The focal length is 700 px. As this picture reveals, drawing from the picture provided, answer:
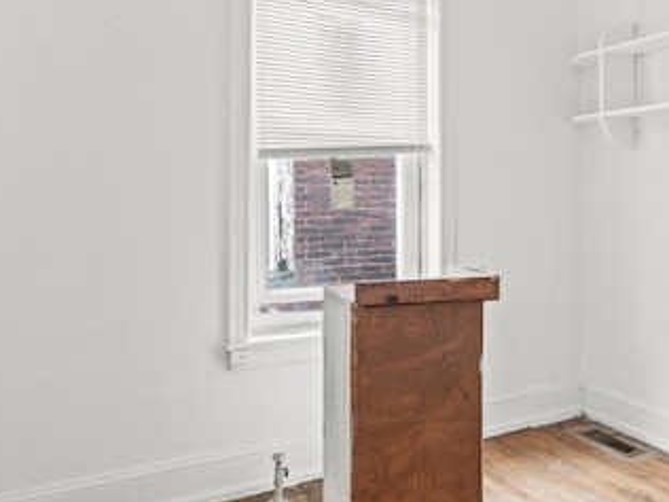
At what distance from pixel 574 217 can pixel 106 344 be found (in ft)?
7.53

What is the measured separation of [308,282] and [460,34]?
1337 mm

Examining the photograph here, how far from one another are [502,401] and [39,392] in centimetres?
202

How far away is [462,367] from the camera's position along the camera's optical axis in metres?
2.35

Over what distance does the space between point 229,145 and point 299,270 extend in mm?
621

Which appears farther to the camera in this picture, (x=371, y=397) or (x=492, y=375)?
(x=492, y=375)

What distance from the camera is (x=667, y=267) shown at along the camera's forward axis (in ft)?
10.1

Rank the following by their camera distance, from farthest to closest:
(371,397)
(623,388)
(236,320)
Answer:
1. (623,388)
2. (236,320)
3. (371,397)

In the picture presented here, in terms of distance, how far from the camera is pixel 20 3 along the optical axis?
2395mm

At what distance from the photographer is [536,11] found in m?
3.33

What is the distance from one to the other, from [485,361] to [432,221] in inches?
28.6

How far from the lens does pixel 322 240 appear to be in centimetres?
305

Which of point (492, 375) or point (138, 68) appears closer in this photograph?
point (138, 68)

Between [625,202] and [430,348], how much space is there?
61.8 inches

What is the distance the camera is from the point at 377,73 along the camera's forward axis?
305 cm

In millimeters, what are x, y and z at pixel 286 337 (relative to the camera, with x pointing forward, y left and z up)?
(2887, 182, -342)

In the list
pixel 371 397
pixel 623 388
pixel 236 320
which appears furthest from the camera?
pixel 623 388

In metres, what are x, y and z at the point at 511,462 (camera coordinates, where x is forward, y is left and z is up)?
(3.05, -0.77, -0.91)

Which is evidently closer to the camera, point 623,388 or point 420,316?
point 420,316

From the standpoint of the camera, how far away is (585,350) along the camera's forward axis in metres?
3.57

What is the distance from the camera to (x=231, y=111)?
2708 millimetres

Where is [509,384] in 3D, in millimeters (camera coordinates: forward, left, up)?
(3410, -859, -647)

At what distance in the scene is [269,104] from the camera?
2851 mm
